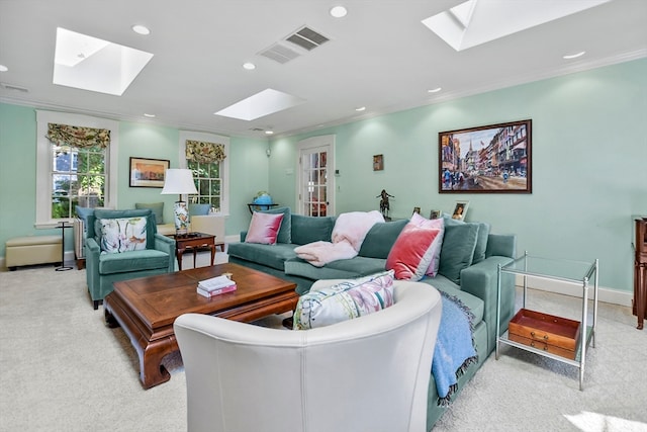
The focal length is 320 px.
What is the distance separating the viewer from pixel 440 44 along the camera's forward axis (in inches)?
114

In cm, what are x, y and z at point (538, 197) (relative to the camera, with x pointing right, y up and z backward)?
(246, 21, -360)

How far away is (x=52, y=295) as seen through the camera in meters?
3.27

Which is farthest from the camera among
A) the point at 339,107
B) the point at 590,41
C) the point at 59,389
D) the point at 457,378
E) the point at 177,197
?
the point at 177,197

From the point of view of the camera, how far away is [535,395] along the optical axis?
1.68m

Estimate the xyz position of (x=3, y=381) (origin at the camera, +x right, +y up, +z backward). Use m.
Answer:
(-1.81, -0.94, -1.78)

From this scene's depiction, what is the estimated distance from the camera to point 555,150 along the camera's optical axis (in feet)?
11.4

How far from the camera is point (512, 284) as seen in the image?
93.0 inches

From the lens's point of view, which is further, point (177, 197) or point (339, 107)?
point (177, 197)

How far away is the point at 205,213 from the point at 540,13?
5.68 metres

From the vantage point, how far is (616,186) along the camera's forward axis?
3137 mm

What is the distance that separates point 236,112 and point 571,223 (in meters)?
5.18

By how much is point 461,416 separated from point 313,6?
2.72m

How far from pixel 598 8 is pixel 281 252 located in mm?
3318

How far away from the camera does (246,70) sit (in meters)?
3.52

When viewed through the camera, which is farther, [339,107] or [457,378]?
[339,107]

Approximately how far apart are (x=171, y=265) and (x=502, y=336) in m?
3.12

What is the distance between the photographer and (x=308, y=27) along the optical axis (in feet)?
8.57

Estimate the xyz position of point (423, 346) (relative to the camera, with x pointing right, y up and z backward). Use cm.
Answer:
(30, -40, -96)

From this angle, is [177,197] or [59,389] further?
[177,197]

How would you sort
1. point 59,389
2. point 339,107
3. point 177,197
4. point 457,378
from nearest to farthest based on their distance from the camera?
1. point 457,378
2. point 59,389
3. point 339,107
4. point 177,197

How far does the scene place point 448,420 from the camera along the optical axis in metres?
1.48

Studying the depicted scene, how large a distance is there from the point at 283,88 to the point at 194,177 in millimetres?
3277
